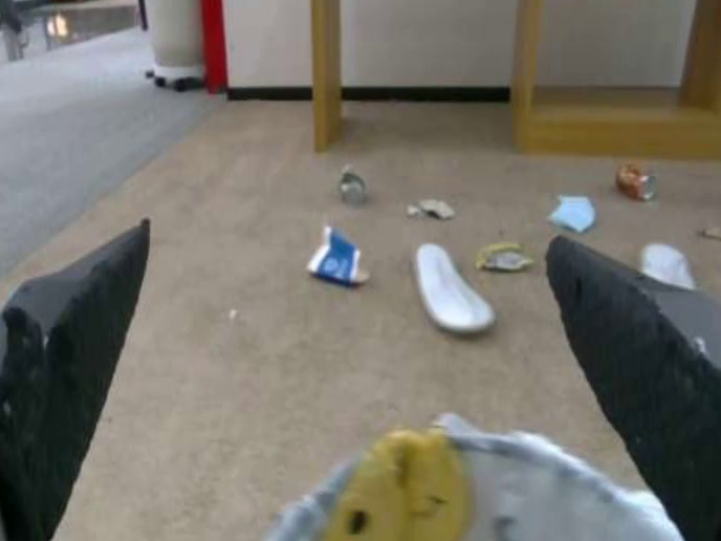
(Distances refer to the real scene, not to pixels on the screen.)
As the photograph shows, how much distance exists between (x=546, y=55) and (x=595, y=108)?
490 mm

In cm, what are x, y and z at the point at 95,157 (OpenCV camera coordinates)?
(-94.4, -30.2, 174.4)

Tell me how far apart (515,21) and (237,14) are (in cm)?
116.5

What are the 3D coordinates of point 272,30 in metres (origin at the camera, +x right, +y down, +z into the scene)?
(-0.383, -0.789, 2.212)

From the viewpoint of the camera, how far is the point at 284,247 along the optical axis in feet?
3.887

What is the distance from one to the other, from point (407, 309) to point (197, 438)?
1.409ft

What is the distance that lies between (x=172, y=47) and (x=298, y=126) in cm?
97.6

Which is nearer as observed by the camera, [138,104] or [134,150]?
[134,150]

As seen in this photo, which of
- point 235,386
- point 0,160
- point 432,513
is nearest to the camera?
point 432,513

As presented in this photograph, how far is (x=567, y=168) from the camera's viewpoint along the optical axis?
1.537 metres

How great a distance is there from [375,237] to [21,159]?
4.560ft

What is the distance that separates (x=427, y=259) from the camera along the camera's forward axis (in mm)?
1062

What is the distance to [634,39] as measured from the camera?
203.6 cm

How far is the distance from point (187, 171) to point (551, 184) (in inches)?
42.77

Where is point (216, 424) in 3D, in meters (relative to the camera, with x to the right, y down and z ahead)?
(-0.214, 0.172, 0.751)

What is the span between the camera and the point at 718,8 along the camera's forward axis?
167.7 centimetres

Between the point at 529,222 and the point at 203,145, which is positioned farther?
the point at 203,145

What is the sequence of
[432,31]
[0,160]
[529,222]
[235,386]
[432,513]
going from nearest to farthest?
1. [432,513]
2. [235,386]
3. [529,222]
4. [0,160]
5. [432,31]

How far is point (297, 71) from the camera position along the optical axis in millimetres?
2247

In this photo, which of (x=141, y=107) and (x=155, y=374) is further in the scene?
(x=141, y=107)

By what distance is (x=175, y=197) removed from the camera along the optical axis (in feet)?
4.683

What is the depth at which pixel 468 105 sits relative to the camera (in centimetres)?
213.7

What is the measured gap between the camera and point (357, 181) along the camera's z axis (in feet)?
4.456
